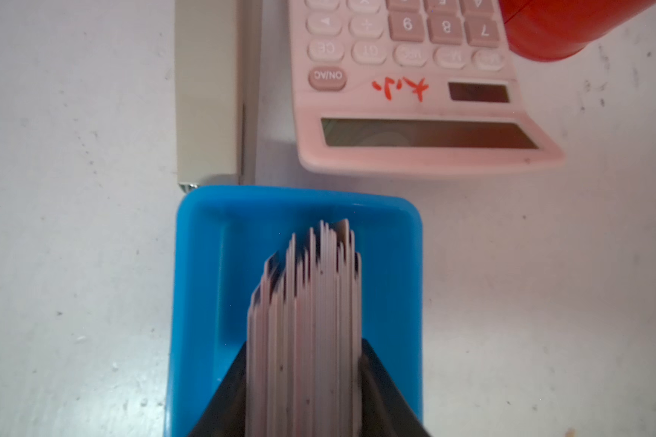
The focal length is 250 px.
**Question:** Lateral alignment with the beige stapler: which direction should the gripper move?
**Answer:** left

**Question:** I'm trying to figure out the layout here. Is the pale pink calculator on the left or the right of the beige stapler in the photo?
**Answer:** right

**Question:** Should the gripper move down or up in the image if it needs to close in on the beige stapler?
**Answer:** up

